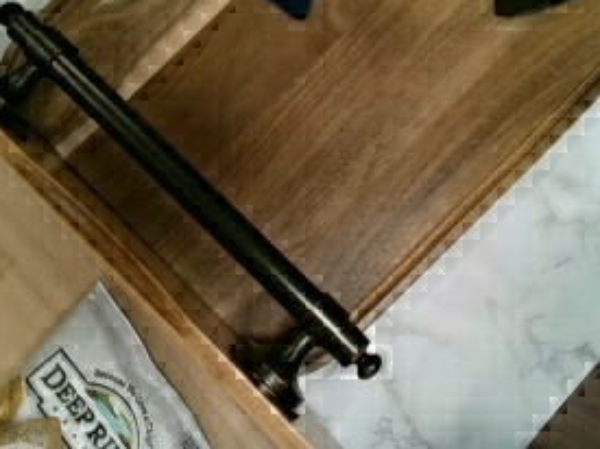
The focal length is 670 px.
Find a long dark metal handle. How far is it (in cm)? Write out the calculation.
Position in the image: (51, 51)
Opposite edges: (4, 6), (377, 370)
Size in the image = sqrt((377 - 4)^2 + (370 - 6)^2) = 521 px
Real size: about 30.0 cm
Depth = focal length * real size / size in the image = 670 * 30.0 / 521 = 38.6 cm
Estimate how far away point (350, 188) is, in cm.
45.1
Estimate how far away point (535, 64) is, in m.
0.46
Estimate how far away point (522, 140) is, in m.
0.45
